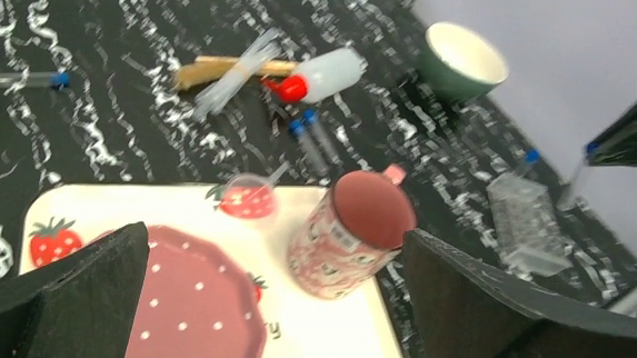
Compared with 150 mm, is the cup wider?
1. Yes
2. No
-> 2
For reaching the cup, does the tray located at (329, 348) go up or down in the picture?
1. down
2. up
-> 2
